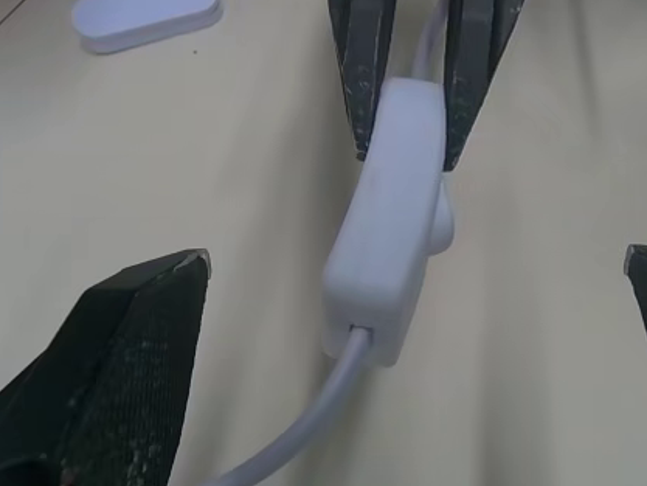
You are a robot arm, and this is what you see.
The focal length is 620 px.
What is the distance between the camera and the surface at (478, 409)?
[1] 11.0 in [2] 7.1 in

2

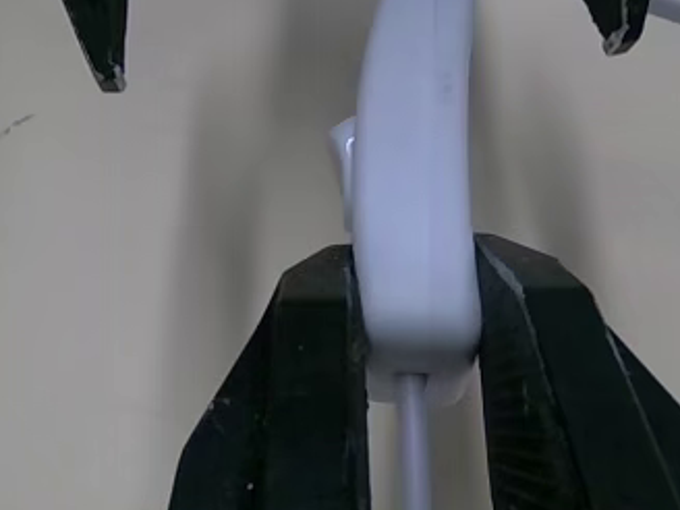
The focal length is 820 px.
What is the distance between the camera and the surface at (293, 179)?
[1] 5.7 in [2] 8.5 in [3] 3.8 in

2

